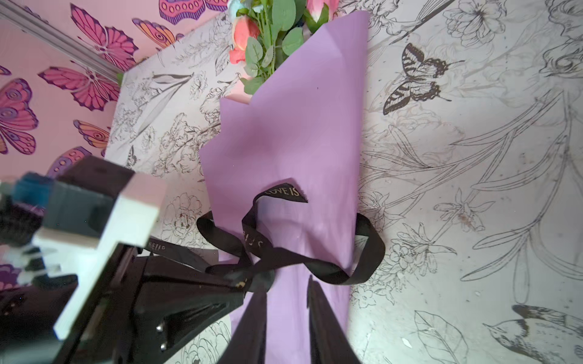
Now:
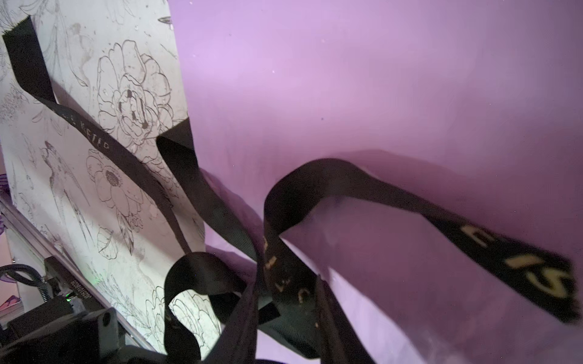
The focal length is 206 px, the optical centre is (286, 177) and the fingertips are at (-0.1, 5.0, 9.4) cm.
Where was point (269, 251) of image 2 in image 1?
[245, 233]
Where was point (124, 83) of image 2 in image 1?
[178, 211]
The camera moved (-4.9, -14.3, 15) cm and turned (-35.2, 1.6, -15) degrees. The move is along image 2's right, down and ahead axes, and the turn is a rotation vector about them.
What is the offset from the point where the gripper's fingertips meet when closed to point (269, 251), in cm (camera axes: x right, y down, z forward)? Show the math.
Same point in image 1: (245, 233)
Lens distortion: small
With the camera's turn undone = (245, 233) rotated by (35.2, -1.6, 15) degrees = (241, 89)
Parallax in y = 89 − 251 = -162 px
Pixels from centre = 89 − 177 = -88 px
Depth = (focal length × move down − pixels from centre × move ahead) / parallax = (206 × (-14.3) − (-88) × 15) / (-162) = (-2945.8 − (-1320)) / (-162) = -1625.8 / (-162) = 10.0 cm
Right of the camera ≈ -0.8 cm
Down from the camera ≈ 3.4 cm
From the fingertips = (right, down, depth) − fingertips = (-0.8, 3.4, 10.0) − (-0.1, 5.0, 9.4) = (-0.7, -1.6, 0.6) cm
Is that point where the fingertips would close? maybe
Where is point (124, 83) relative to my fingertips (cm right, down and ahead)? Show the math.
Same point in image 1: (178, 211)
Lens distortion: small
With the camera's turn undone = (178, 211) rotated by (35.2, -1.6, 15) degrees = (167, 41)
Parallax in x = 167 − 124 = 43 px
Pixels from centre = 167 − 286 = -119 px
Depth = (focal length × move right − pixels from centre × move ahead) / parallax = (206 × (-4.9) − (-119) × 15) / 43 = (-1009.4 − (-1785)) / 43 = 775.6 / 43 = 18.0 cm
Right of the camera ≈ -14.2 cm
Down from the camera ≈ -7.7 cm
From the fingertips = (right, down, depth) − fingertips = (-14.2, -7.7, 18.0) − (-0.1, 5.0, 9.4) = (-14.1, -12.7, 8.6) cm
Is that point where the fingertips would close? no
